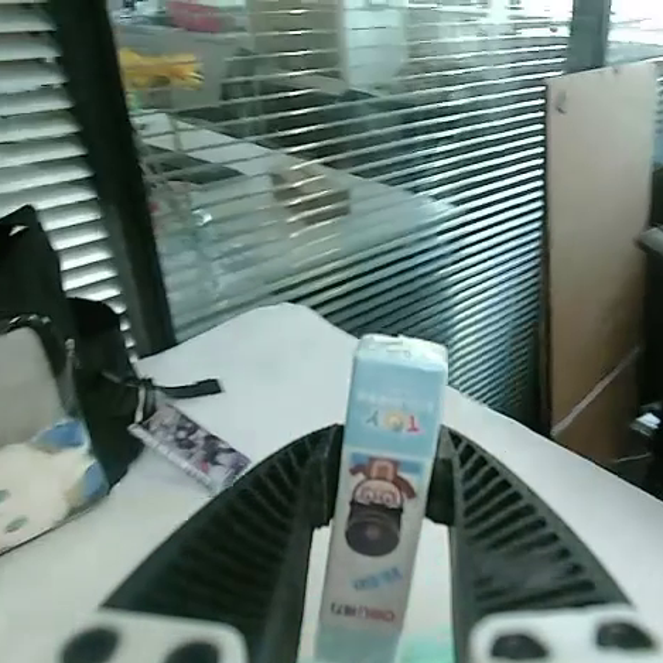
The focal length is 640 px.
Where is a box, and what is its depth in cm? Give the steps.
Pixel: (399, 378)
Edges: (336, 496), (424, 509)
Size in pixels = √((424 - 336)² + (509 - 496)²) = 89 px
Real size ≈ 1.8 cm
Depth = focal length · real size / size in pixels = 640 · 1.8 / 89 = 12.9 cm
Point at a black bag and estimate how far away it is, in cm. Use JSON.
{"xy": [0, 274], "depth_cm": 44.8}
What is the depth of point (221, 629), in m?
0.078
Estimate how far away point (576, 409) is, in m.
1.392
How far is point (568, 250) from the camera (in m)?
1.187
